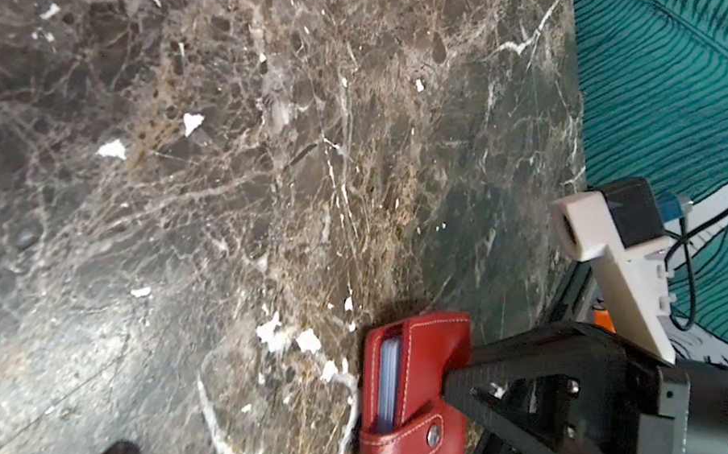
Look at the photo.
What's the distance to the credit cards at pixel (392,386) from the camera position? 268 mm
What's the distance to the point at (700,24) from the camera position? 539 mm
What's the distance to the point at (392,64) from the camera position? 263 mm
What's the distance to the point at (96,431) from the camera position? 153 mm
What's the distance to the point at (609,175) from the camera position? 658 mm
